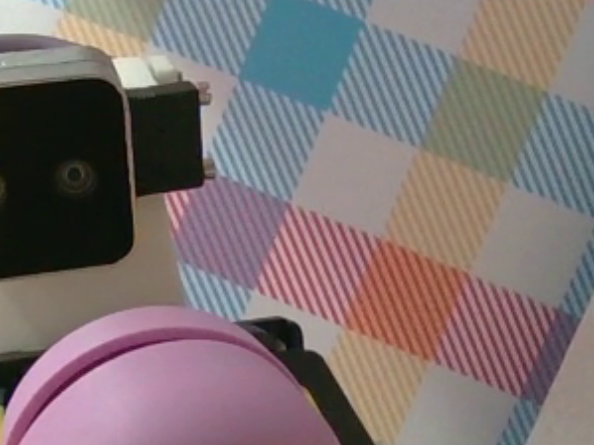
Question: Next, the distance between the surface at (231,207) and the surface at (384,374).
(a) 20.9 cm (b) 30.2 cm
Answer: a

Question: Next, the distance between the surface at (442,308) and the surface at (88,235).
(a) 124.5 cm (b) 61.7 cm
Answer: b

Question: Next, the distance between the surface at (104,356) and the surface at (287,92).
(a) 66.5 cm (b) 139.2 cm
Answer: a

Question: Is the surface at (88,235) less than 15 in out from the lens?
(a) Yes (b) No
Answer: a

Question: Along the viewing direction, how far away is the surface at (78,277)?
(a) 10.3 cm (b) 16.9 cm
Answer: b

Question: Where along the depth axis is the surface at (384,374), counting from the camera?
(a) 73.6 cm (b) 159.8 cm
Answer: a

